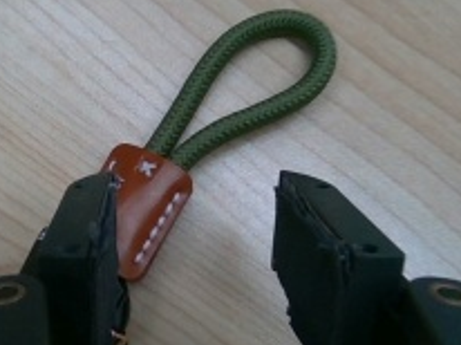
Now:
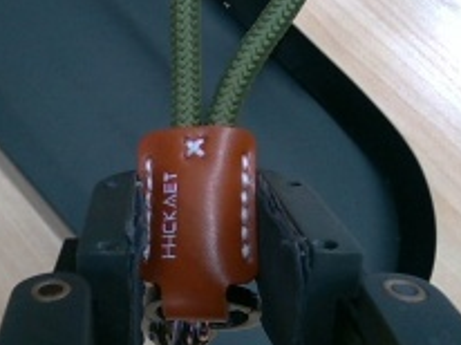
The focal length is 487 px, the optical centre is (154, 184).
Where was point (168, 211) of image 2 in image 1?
moved
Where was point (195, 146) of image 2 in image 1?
moved
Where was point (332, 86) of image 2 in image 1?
out of view
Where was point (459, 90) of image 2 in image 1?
out of view
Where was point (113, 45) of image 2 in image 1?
out of view
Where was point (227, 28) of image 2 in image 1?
out of view
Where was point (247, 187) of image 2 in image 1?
on the gripper
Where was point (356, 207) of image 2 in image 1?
out of view
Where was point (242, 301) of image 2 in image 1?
on the gripper
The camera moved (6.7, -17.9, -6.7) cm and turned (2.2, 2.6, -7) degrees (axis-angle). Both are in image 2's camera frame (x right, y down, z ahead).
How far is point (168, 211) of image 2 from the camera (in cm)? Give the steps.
Same point in image 1: it moved, so can't triangulate
Depth by eye ≈ 9.3 cm
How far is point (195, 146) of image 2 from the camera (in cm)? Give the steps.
Same point in image 1: it moved, so can't triangulate
Depth by eye ≈ 9.4 cm
